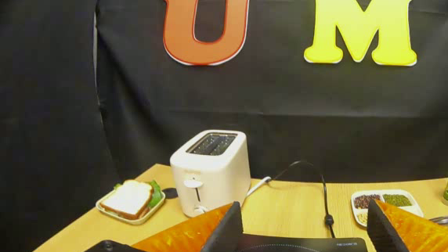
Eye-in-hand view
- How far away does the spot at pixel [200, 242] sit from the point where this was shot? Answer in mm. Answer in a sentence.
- It's about 110mm away.
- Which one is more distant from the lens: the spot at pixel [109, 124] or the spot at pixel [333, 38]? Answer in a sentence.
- It's the spot at pixel [109, 124].
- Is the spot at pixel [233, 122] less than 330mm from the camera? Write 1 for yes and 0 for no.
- 0
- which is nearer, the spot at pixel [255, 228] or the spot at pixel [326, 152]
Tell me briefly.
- The spot at pixel [255, 228], it seems.
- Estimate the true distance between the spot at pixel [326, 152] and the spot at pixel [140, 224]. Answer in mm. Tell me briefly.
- Approximately 537mm.
